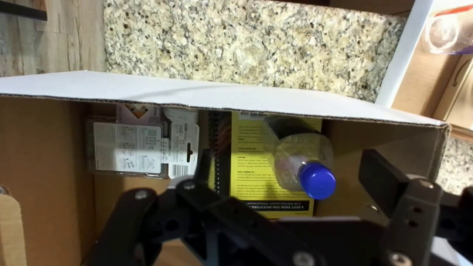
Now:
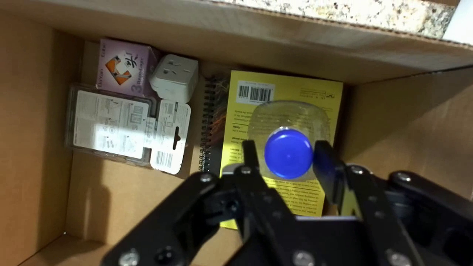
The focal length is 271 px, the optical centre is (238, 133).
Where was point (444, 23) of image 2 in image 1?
[397, 35]
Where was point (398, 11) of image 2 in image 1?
[362, 28]
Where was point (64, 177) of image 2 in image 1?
[91, 197]
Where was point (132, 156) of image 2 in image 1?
[151, 172]
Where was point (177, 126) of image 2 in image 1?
[189, 142]
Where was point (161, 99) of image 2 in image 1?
[171, 121]
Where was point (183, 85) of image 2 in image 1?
[194, 112]
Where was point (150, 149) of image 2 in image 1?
[167, 164]
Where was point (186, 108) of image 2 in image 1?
[195, 127]
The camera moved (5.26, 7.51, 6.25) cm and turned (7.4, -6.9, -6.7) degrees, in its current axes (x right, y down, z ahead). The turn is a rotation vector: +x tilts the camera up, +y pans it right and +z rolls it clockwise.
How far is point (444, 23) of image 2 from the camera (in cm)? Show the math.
Match in image 1: (397, 35)
Lens distortion: small
Corrected for the turn = (397, 35) rotated by (-7.4, 6.9, 6.7) degrees = (447, 88)
Shift in y = 88 - 23 = 65 px
Pixels from centre = 88 - 133 = -45 px
Depth = (focal length * move down - pixels from centre * move ahead) / shift = (271 * 7.51 - (-45) * 6.25) / 65 = (2035.21 - (-281.25)) / 65 = 2316.46 / 65 = 35.6 cm
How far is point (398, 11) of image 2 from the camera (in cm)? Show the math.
Match in image 1: (362, 28)
Lens distortion: small
Corrected for the turn = (362, 28) rotated by (-7.4, 6.9, 6.7) degrees = (408, 78)
Shift in y = 78 - 11 = 67 px
Pixels from centre = 78 - 133 = -55 px
Depth = (focal length * move down - pixels from centre * move ahead) / shift = (271 * 7.51 - (-55) * 6.25) / 67 = (2035.21 - (-343.75)) / 67 = 2378.96 / 67 = 35.5 cm
